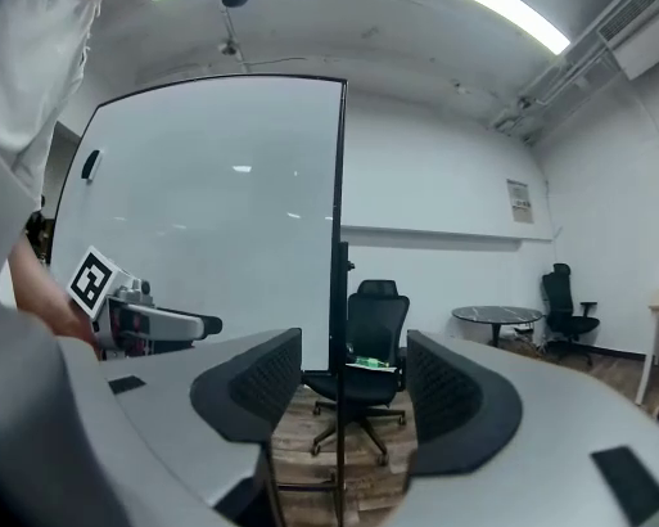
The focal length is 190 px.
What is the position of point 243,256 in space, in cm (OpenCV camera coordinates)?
(-21.3, -1.4, 46.7)

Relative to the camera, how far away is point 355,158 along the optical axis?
1.766 meters

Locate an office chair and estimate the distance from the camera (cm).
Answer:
(373, 352), 144.8 cm

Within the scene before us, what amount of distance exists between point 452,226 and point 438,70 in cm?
187.6

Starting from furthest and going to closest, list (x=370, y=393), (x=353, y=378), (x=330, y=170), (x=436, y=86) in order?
(x=436, y=86) → (x=353, y=378) → (x=370, y=393) → (x=330, y=170)

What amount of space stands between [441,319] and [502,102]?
9.183 feet

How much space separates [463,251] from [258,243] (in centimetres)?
208.4

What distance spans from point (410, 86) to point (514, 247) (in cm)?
237.7

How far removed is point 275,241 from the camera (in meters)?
0.472

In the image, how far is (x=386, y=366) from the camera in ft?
4.364

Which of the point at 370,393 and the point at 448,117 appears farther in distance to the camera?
the point at 448,117

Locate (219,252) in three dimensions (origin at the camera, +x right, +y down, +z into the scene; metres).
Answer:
(-0.280, -0.022, 0.465)

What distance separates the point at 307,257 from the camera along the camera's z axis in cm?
47.3

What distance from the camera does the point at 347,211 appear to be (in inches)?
68.67

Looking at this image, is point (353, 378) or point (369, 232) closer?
point (353, 378)

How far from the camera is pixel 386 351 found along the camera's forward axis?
1.410 meters

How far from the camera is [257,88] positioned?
484 mm

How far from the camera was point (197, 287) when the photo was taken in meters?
0.458
